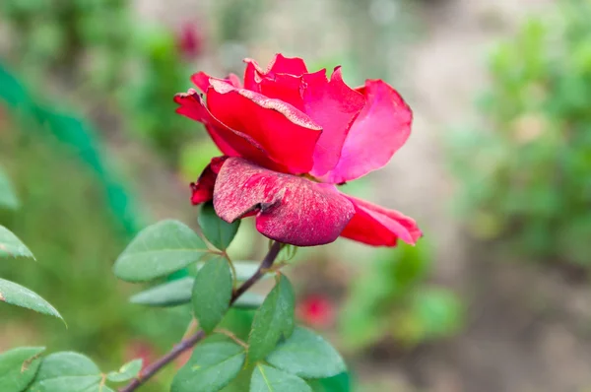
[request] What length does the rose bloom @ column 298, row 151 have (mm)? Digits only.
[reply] 95
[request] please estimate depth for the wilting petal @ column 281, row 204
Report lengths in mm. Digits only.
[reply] 277
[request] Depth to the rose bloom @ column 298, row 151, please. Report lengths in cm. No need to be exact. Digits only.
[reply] 29
